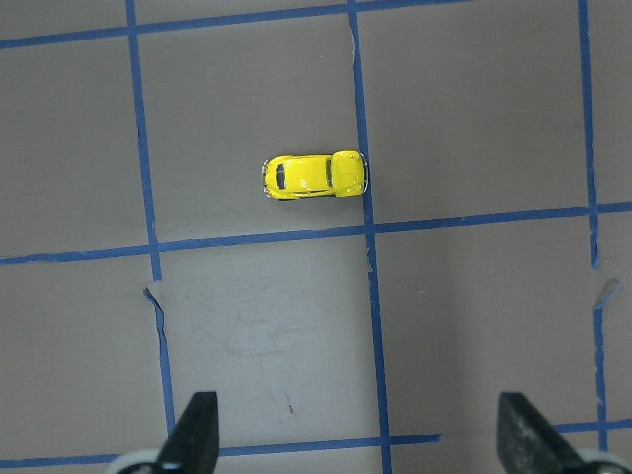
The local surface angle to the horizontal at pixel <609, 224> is 0 deg.
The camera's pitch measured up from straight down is 4 deg.
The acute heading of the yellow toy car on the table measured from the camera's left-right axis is 4 deg.
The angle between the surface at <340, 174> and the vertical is 81 deg.
